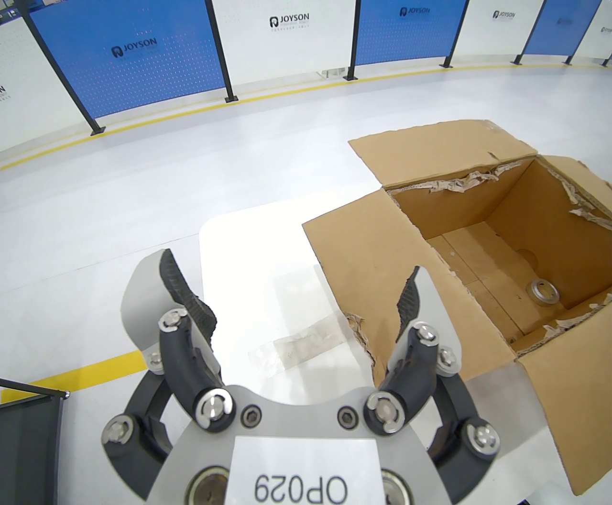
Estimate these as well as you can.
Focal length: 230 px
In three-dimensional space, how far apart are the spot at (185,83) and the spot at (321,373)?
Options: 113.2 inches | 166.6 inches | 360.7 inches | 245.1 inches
113.2 inches
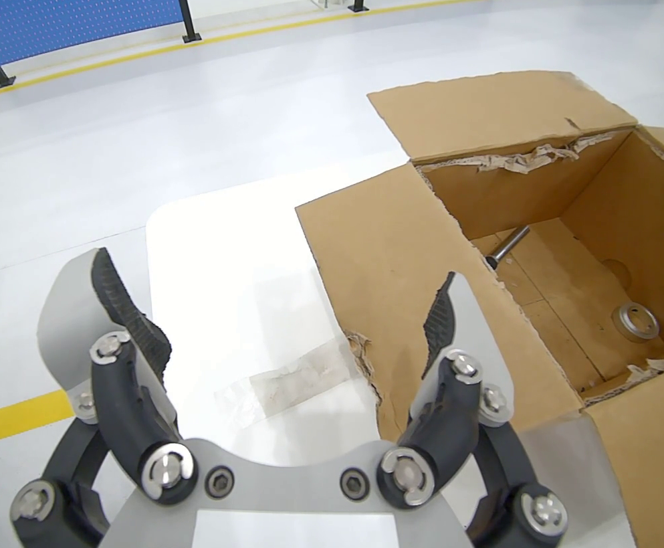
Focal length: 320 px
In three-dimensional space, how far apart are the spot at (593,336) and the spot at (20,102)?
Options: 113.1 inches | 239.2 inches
113.1 inches
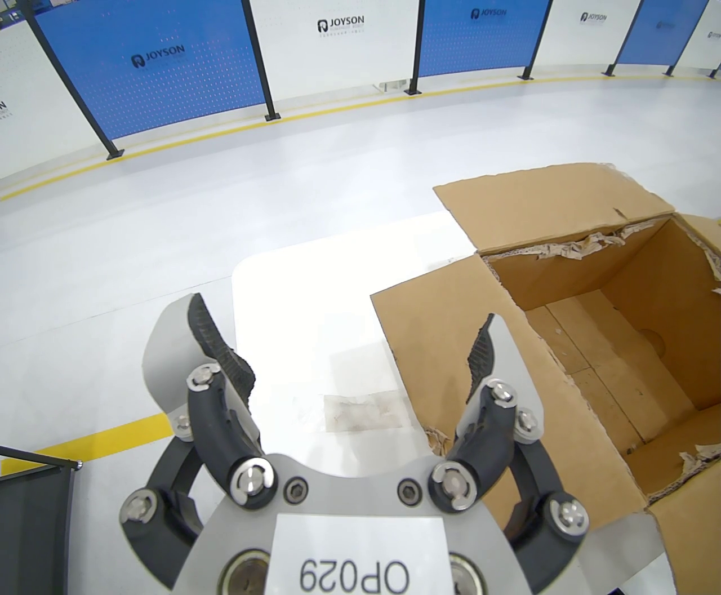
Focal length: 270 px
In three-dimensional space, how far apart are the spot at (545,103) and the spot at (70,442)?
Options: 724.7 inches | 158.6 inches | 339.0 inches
158.6 inches
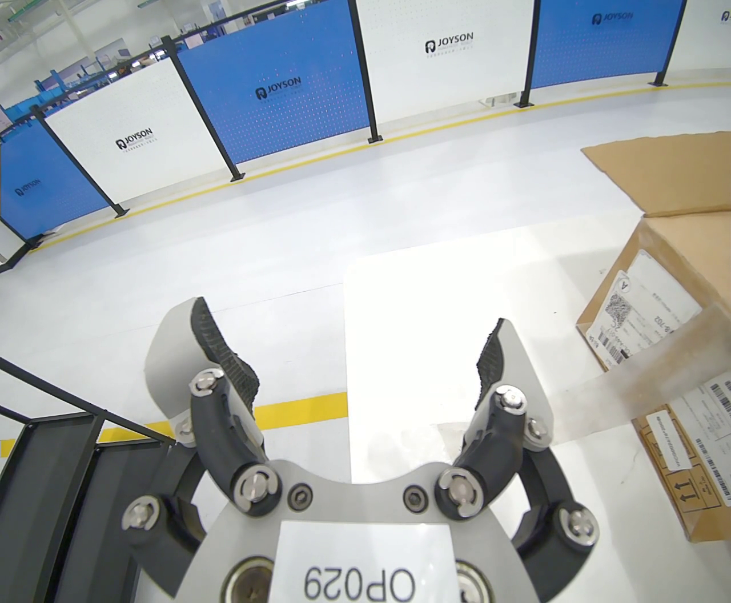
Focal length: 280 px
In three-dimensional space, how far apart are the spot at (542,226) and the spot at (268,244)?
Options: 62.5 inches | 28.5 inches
62.5 inches
